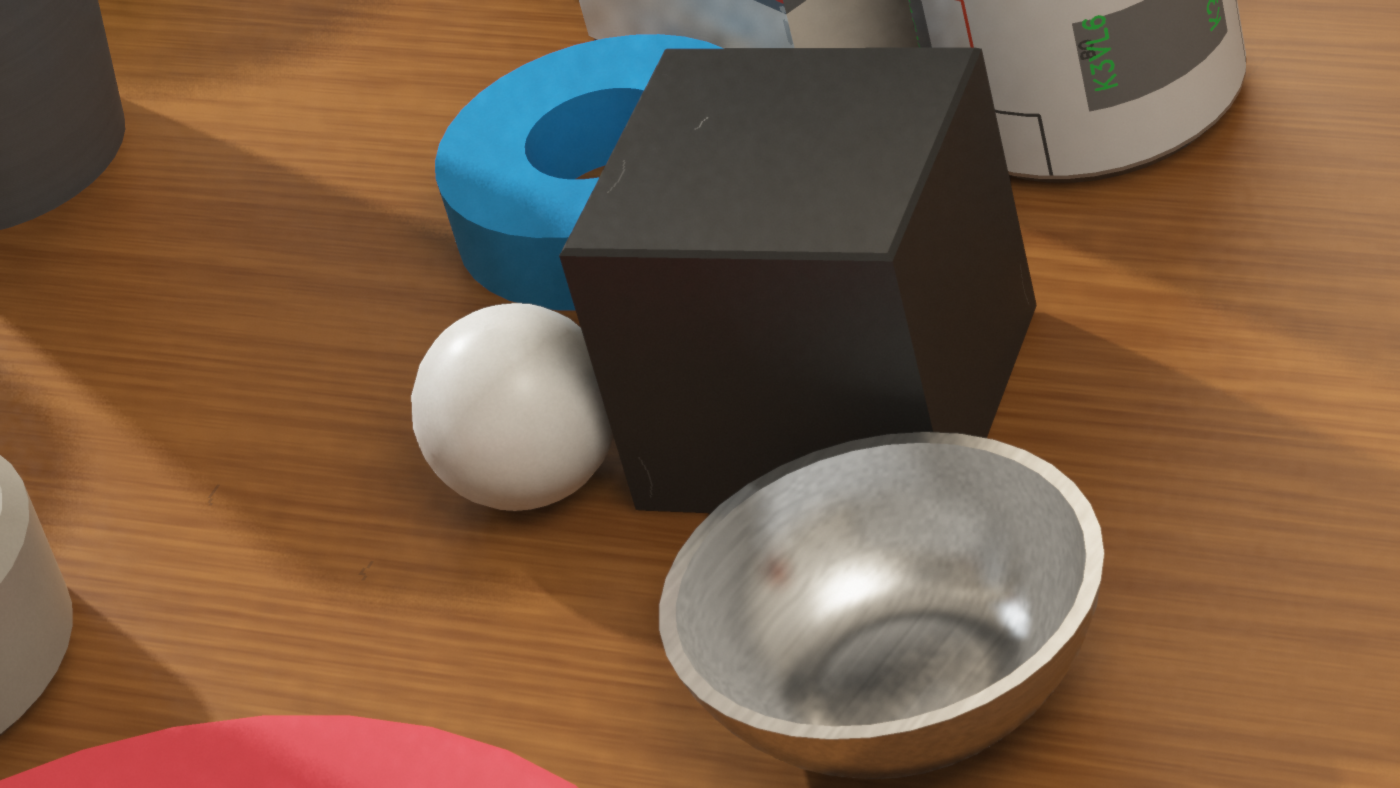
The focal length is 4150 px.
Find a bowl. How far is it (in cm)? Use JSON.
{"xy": [885, 602], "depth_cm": 75.6}
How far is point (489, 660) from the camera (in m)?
0.775
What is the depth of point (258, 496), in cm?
82.9
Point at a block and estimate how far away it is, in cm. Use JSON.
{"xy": [797, 262], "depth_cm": 74.3}
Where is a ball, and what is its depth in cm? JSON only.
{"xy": [511, 408], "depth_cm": 78.0}
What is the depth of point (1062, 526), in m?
0.734
